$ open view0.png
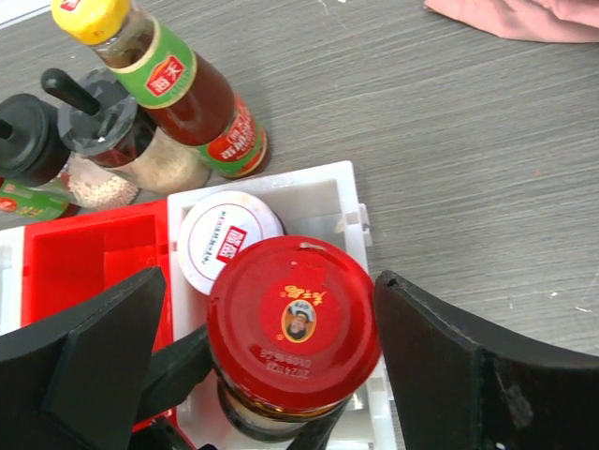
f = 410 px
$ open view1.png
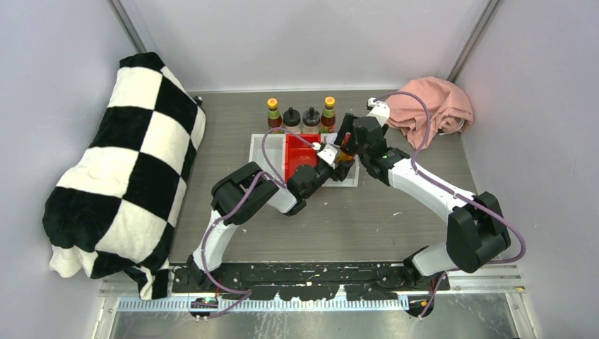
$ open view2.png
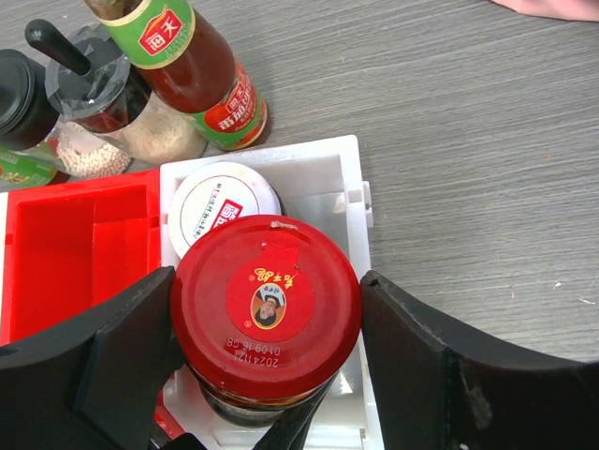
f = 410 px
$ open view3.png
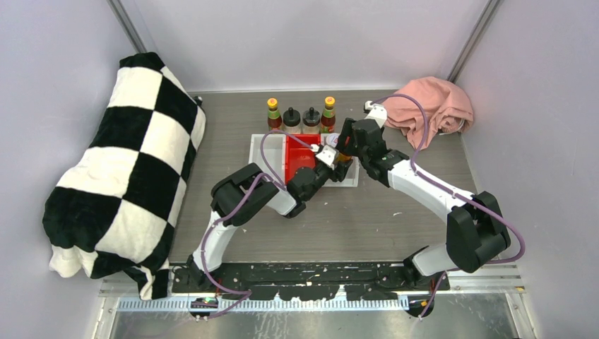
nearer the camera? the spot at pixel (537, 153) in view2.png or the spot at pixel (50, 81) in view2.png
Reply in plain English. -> Looks like the spot at pixel (50, 81) in view2.png.
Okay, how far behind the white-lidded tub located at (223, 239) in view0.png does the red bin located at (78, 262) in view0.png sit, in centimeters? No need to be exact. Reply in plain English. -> The red bin located at (78, 262) in view0.png is 10 cm farther back.
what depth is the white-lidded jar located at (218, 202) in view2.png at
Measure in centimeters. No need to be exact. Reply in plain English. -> About 21 cm.
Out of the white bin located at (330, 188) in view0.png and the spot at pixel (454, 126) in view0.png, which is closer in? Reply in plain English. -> The white bin located at (330, 188) in view0.png is closer.
